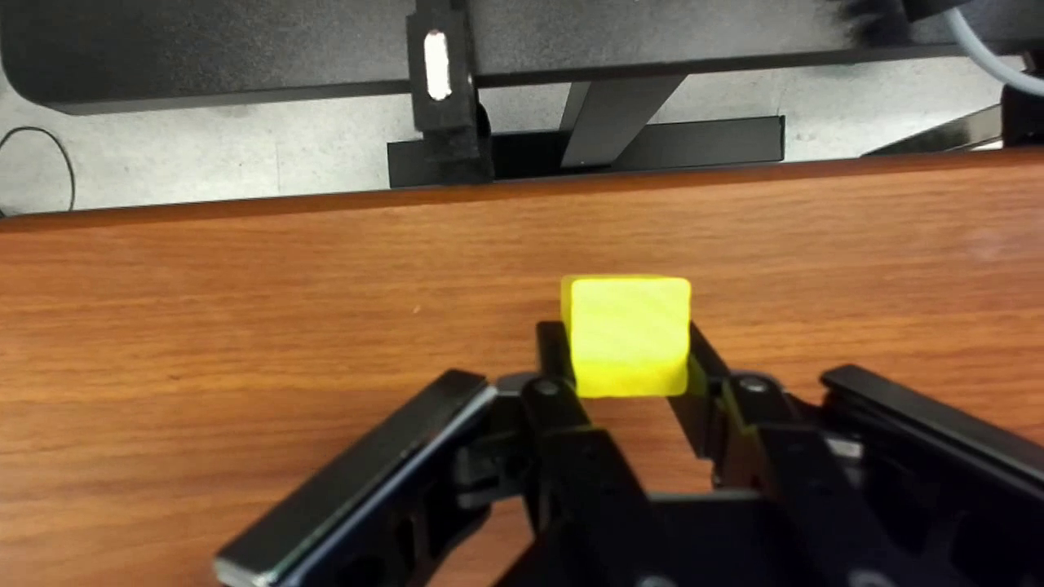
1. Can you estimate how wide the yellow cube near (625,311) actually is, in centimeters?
approx. 3.1 cm
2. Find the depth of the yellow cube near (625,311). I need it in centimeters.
approx. 15.7 cm
